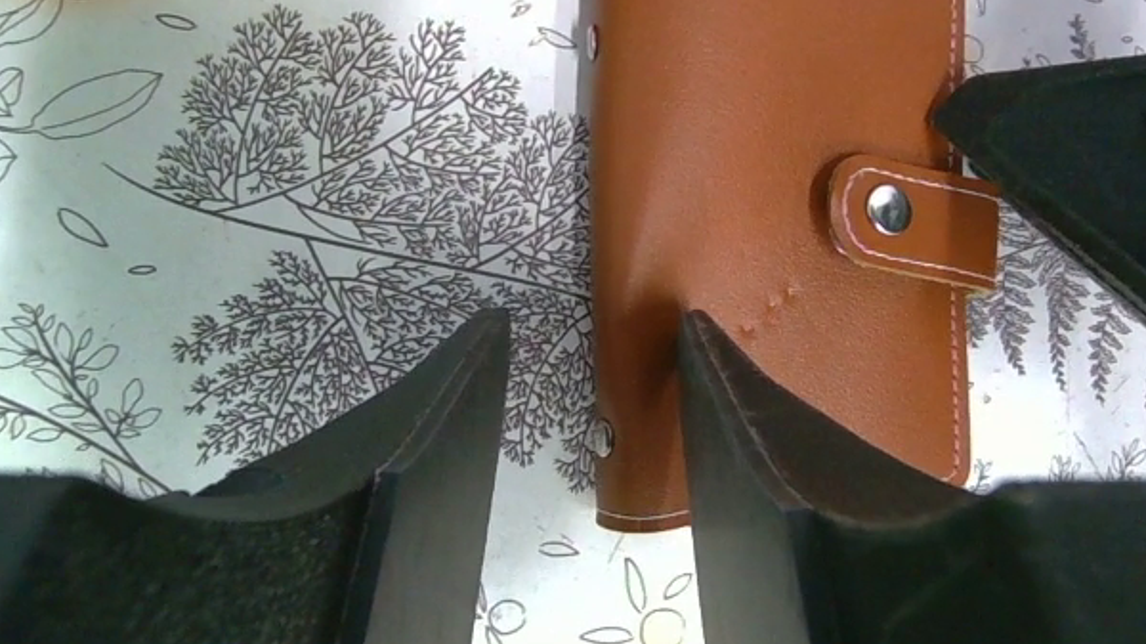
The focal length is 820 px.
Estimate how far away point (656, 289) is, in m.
0.149
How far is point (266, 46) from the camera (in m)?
0.142
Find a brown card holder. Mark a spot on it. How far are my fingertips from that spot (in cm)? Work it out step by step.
Where the fingertips would meet: pixel (591, 326), depth ≈ 14.9 cm
Brown card holder: pixel (776, 65), depth ≈ 15.4 cm
Ahead = object depth − fingertip depth = 15.4 − 14.9 = 0.5 cm
Right of the fingertips ≈ 3.4 cm
Down from the fingertips ≈ -4.8 cm
Straight-line distance = √(ahead² + right² + down²) = √(0.5² + 3.4² + (-4.8)²) = 5.9 cm
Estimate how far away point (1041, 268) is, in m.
0.191
